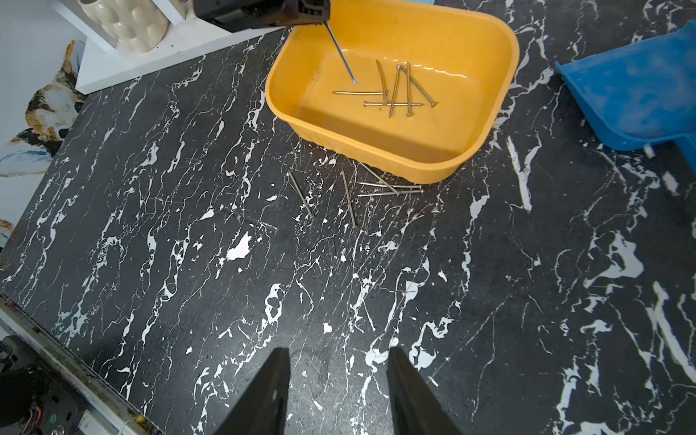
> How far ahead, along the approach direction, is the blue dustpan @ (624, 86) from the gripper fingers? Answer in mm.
~219 millimeters
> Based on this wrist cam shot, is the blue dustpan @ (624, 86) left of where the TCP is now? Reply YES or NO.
NO
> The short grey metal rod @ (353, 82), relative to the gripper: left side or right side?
Right
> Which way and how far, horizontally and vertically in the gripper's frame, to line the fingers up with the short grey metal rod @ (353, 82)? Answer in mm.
Right: 18 millimeters and up: 96 millimeters
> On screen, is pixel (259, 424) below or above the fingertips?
Below
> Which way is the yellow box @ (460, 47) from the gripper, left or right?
Right
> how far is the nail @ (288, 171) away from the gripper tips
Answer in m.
~0.268 meters
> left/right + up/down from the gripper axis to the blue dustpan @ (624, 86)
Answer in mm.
Right: 290 millimeters and up: 90 millimeters
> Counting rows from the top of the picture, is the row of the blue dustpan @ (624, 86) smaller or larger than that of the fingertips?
Smaller
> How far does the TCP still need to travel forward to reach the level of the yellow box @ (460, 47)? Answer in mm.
~259 millimeters
